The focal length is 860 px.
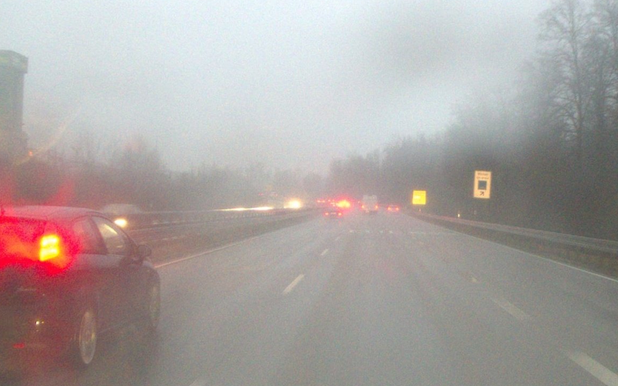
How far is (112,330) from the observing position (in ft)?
28.9

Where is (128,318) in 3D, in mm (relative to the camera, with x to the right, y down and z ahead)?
(-1836, 1230, 9043)

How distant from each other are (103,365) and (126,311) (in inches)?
45.8

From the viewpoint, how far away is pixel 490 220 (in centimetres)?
6093

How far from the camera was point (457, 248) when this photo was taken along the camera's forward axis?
2412 inches

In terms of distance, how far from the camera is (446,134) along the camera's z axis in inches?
2412

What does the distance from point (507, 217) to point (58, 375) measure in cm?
5577

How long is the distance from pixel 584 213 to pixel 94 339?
33.2 meters

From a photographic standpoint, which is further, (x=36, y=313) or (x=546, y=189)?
(x=546, y=189)

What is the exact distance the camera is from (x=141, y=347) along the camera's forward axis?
9.26m

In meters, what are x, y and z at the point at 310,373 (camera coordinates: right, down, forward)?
(0.02, 1.56, 7.86)

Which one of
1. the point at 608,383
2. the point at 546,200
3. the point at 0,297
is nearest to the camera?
the point at 0,297

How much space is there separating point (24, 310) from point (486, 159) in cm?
5664

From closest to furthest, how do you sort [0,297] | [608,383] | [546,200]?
[0,297], [608,383], [546,200]

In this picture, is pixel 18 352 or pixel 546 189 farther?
pixel 546 189

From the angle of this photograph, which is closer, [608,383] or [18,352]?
[18,352]

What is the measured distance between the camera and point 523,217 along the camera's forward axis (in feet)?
198

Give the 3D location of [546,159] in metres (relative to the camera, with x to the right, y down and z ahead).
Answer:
(16.81, -2.26, 59.97)

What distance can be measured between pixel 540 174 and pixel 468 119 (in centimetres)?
633

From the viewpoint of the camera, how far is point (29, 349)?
21.5ft

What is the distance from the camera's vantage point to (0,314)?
6189mm

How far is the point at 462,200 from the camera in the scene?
61206mm

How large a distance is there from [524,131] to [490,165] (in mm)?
3338
